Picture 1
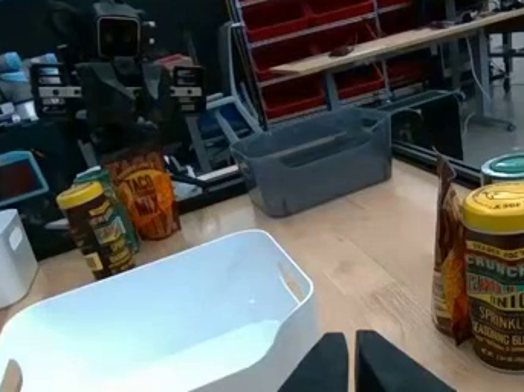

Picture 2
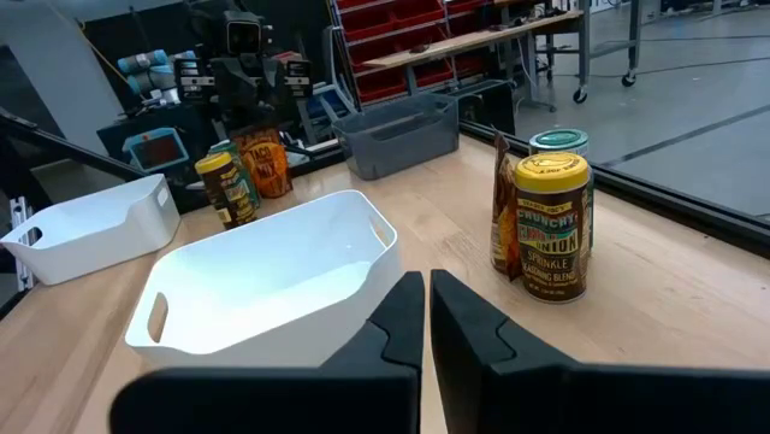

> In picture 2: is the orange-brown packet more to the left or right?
Right
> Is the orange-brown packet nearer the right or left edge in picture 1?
Right
